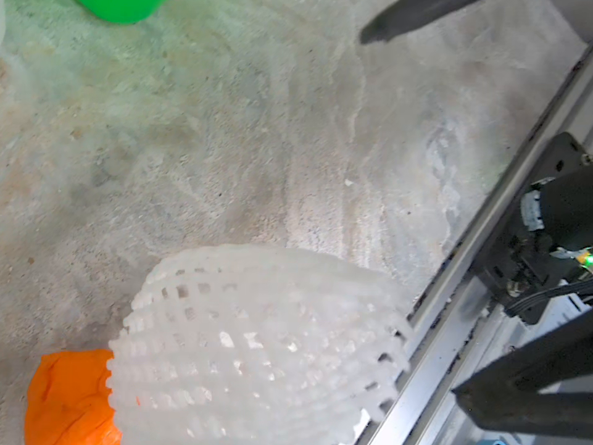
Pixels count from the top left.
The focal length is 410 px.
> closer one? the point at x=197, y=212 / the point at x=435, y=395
point at x=197, y=212
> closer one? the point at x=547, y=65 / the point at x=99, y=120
point at x=99, y=120
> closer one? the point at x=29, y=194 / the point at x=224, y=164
point at x=29, y=194
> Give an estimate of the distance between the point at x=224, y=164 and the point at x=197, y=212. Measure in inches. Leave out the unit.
1.7
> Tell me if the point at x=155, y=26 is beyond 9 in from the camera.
Yes
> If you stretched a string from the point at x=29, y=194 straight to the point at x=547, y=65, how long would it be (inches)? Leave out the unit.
21.7
